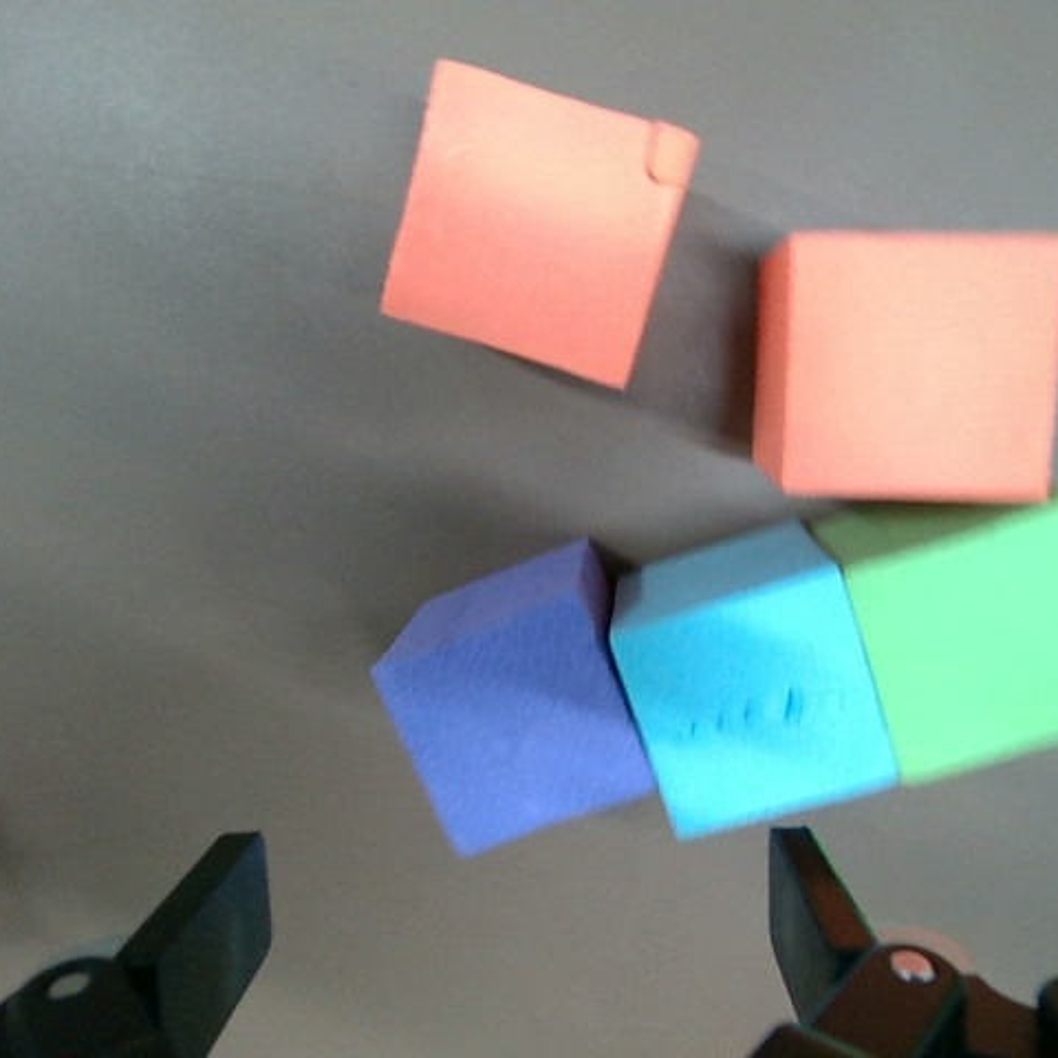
Q1. If the orange block near (543, 203) were packed so it is in the same image column as the blue block near (735, 638), would that mean pushing it right?
A) yes
B) no
A1. A)

Q2. Someone faces the lens and wants the purple block near (499, 688). Starting from the green foam cube near (984, 605), which way should they reach, their right or left?
A) right
B) left
A2. A)

Q3. If a robot that mixes up left and right were told to grab the one on the left in this view, which of the orange block near (543, 203) or the blue block near (735, 638) would it grab?
A) the orange block
B) the blue block
A3. B)

